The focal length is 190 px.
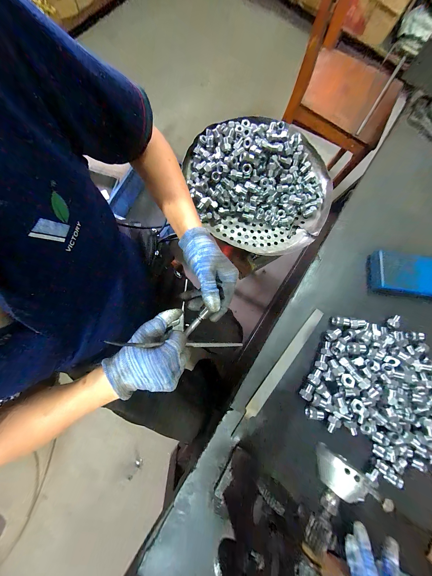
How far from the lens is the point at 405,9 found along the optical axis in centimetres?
121.0

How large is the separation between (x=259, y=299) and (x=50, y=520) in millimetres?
1256

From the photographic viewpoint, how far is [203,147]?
0.477 meters

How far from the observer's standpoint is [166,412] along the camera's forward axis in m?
0.468

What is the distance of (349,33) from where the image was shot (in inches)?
57.11

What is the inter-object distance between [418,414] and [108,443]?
1.158 m

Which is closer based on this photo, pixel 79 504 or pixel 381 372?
pixel 381 372

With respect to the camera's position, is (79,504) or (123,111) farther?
(79,504)

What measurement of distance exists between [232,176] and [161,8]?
0.875m

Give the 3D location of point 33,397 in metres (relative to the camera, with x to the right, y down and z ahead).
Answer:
(-0.231, 0.139, 0.244)

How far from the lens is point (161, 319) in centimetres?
26.4

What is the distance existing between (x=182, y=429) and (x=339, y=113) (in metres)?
1.258

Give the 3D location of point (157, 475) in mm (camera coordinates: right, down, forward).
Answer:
(-251, 805, 825)

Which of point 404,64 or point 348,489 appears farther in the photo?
point 404,64

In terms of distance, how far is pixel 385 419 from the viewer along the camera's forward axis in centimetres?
35.3

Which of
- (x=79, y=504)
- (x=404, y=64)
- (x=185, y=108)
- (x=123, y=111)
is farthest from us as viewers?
(x=185, y=108)

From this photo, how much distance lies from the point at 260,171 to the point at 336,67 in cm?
78.8

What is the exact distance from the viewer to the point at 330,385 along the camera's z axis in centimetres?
38.0

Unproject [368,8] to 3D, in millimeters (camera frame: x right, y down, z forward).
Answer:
(1003, -1836, 1263)

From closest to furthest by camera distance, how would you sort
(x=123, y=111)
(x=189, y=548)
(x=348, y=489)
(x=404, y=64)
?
(x=348, y=489)
(x=123, y=111)
(x=189, y=548)
(x=404, y=64)

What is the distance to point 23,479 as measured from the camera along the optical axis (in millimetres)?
815

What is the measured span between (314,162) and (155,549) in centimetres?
87.8

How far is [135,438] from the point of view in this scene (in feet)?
3.070
